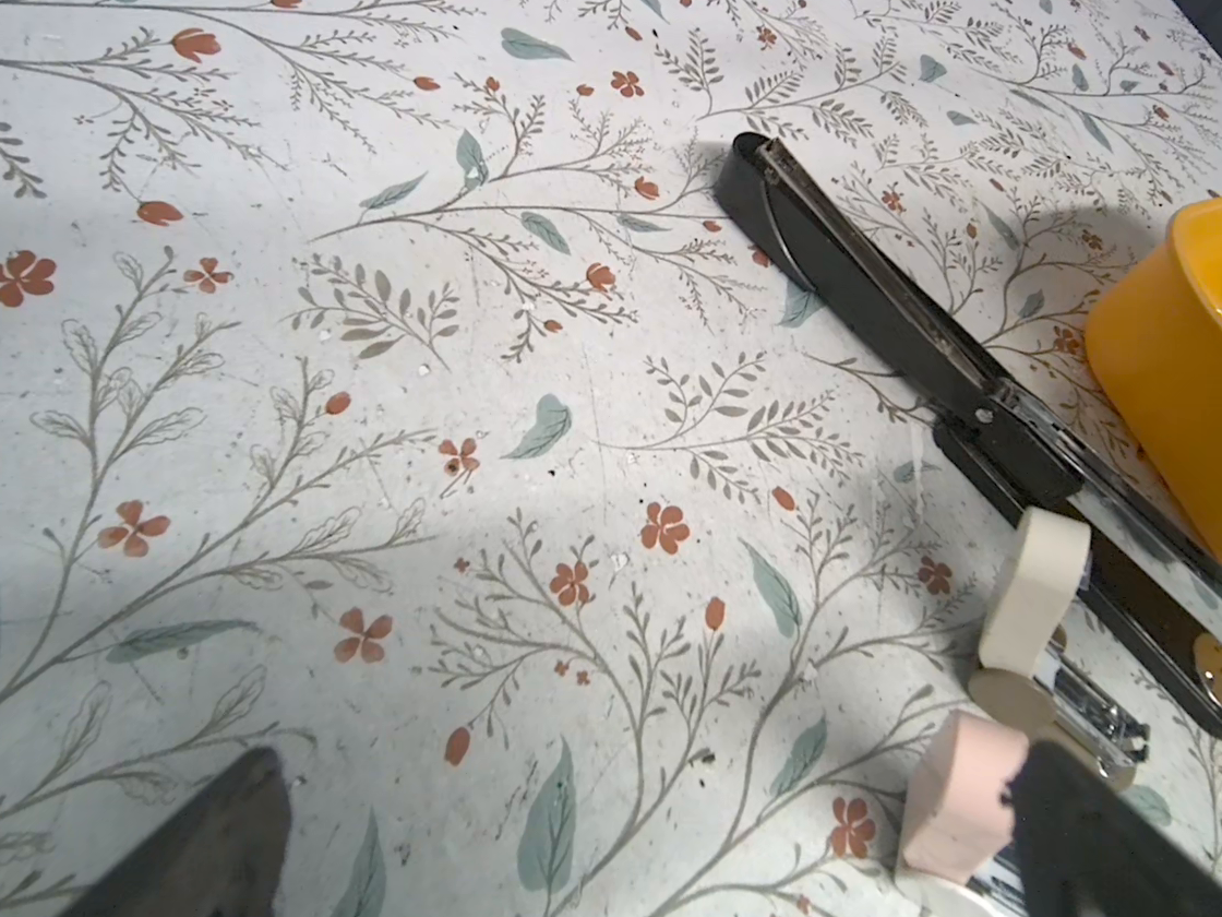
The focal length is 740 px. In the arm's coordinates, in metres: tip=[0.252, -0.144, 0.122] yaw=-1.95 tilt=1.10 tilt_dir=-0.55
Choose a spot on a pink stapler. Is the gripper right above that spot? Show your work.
Pink stapler: at (955, 800)
Going straight down, the gripper lands at: (497, 851)
Gap right in the image ≈ 0.089 m
Gap up in the image ≈ 0.007 m
Image right, in the arm's axes = (cos(yaw), sin(yaw)) = (cos(-1.95), sin(-1.95)) = (-0.370, -0.929)
Image up, in the arm's axes = (-sin(yaw), cos(yaw)) = (0.929, -0.370)
Move = gap right × image right + gap up × image up = 0.089 × (-0.370, -0.929) + 0.007 × (0.929, -0.370) = (-0.026, -0.085) m
New position = tip + move = (0.252, -0.144) + (-0.026, -0.085) = (0.226, -0.229) m
Distance to move = √((-0.026)² + (-0.085)²) = 0.089 m
Lined up (within 0.02 m)? 0.089 ≥ 0.02, so no
